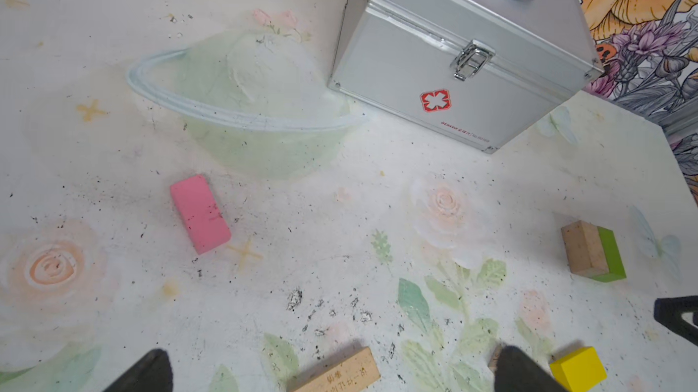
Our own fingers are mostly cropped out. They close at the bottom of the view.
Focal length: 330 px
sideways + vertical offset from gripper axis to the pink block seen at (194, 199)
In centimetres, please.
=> The alignment correction needed for the pink block seen at (194, 199) in the tool frame is 12.0 centimetres left and 5.7 centimetres down.
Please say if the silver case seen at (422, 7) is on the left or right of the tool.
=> For the silver case seen at (422, 7), it's right.
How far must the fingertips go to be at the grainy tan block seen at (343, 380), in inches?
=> Roughly 8.1 inches.
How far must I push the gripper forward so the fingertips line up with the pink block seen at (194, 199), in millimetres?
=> Estimated 192 millimetres.
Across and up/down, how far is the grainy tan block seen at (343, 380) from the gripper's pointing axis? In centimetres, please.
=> It's 0.8 centimetres right and 17.1 centimetres down in the gripper's frame.
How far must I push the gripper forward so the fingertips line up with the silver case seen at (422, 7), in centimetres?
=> Roughly 28.8 centimetres ahead of the tips.
